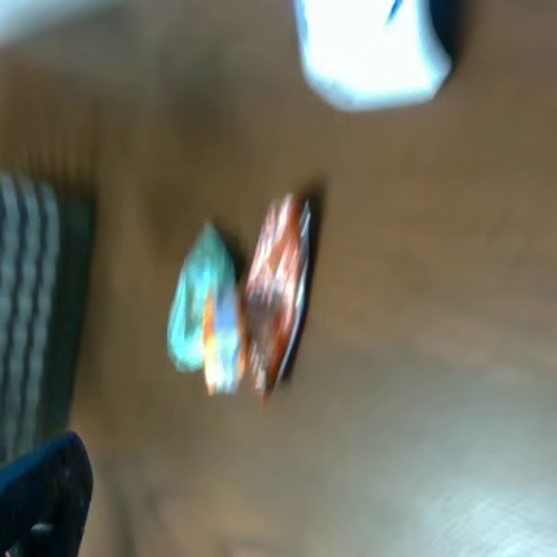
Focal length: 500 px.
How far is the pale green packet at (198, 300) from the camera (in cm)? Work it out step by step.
Actual size ≈ 11.9 cm
Opposite edges: (174, 361), (222, 242)
Size in the image = √((222 − 174)² + (361 − 242)²) = 128 px
Distance from the camera = focal length × actual size / size in the image = 500 × 11.9 / 128 = 46.5 cm
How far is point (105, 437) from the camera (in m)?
0.575
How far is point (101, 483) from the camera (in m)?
0.579
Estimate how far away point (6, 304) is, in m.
0.522
